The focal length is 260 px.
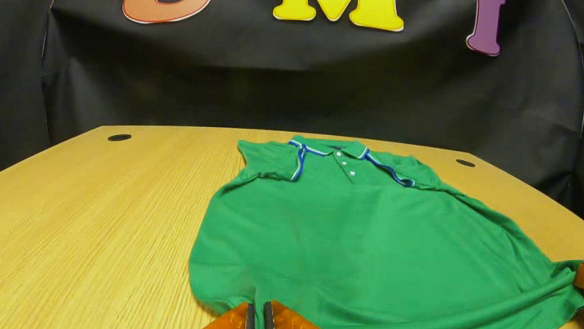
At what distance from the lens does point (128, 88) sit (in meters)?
0.60

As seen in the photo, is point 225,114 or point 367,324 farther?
point 225,114

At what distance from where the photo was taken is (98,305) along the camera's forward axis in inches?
4.48

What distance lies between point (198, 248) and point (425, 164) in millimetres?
438

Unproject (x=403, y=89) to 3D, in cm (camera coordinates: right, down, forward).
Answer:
(31.5, -24.0, 64.6)

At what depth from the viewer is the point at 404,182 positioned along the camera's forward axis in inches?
14.44

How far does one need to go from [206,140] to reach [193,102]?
211 millimetres

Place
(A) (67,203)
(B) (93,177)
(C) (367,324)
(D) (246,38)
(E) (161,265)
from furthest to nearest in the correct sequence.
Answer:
(D) (246,38) → (B) (93,177) → (A) (67,203) → (E) (161,265) → (C) (367,324)

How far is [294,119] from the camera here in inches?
26.77

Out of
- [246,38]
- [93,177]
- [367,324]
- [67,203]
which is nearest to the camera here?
[367,324]

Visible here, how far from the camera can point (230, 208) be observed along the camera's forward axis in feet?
0.84

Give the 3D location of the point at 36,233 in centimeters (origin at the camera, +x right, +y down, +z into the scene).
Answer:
(-25.5, 7.1, 15.4)

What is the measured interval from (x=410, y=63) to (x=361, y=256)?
0.64m

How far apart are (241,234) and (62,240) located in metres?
0.18

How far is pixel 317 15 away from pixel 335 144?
0.40 meters

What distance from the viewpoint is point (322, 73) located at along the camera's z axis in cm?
62.7

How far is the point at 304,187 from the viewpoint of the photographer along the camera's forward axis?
0.32 meters

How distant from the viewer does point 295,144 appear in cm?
47.9

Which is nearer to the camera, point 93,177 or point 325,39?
point 93,177

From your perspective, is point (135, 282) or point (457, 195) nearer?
point (135, 282)

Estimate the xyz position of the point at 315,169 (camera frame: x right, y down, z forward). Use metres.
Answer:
(0.035, 0.008, 0.381)

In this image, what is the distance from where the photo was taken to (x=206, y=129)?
58.9 cm

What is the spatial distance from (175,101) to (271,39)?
31.9 cm
